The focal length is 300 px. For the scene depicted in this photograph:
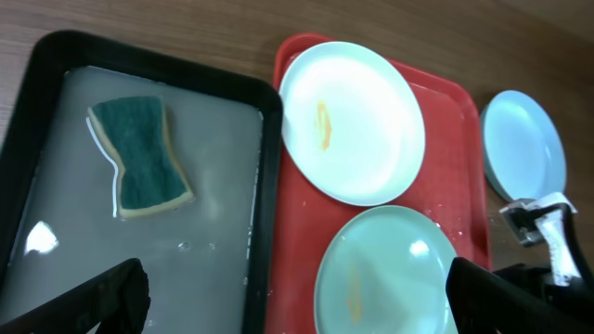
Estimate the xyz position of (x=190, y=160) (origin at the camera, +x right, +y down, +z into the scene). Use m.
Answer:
(-0.096, -0.007, 0.270)

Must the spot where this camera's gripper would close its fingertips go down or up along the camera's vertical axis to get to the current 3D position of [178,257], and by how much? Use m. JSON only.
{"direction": "down", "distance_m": 0.042}

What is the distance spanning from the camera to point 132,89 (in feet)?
0.862

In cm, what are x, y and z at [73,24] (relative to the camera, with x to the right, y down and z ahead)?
(-19.5, -12.5, 25.9)

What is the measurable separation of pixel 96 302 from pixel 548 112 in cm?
67.5

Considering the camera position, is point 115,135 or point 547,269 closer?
point 115,135

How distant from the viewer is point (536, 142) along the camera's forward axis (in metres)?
0.476

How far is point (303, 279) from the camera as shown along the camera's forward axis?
0.951ft

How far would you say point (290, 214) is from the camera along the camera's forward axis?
0.297 m

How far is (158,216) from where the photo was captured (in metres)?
0.251

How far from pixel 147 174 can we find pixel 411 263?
0.284m

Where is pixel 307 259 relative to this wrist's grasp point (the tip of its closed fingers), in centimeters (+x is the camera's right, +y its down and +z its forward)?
(1.1, 5.6, 20.0)

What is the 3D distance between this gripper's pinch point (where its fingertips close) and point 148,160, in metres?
0.182

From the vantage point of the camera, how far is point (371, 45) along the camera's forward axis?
1.278ft

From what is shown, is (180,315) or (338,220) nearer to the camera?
(180,315)

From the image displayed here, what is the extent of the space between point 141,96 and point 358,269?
0.266 m

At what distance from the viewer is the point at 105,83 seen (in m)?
0.255

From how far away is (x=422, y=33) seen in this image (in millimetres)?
434

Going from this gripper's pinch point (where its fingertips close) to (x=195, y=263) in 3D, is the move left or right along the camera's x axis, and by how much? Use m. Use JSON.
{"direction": "left", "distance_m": 0.086}

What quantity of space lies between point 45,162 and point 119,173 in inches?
2.13

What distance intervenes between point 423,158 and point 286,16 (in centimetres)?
24.0

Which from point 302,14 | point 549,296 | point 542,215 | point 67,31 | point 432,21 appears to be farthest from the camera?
point 432,21

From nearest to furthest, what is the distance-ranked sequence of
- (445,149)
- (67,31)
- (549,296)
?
1. (67,31)
2. (549,296)
3. (445,149)

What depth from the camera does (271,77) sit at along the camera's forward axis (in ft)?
1.061

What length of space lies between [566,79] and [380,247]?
0.551m

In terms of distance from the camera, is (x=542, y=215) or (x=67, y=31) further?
(x=542, y=215)

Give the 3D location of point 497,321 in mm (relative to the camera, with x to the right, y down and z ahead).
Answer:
(49, 38, 73)
